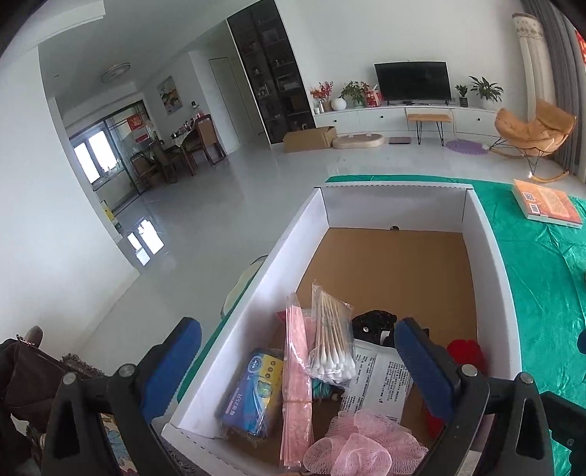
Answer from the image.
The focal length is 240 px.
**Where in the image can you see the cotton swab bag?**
<330, 342>

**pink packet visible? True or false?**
true

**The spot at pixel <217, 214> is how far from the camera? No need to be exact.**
approx. 7 ft

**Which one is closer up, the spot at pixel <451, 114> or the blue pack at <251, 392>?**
the blue pack at <251, 392>

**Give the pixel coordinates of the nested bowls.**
The camera can't see the nested bowls from here.

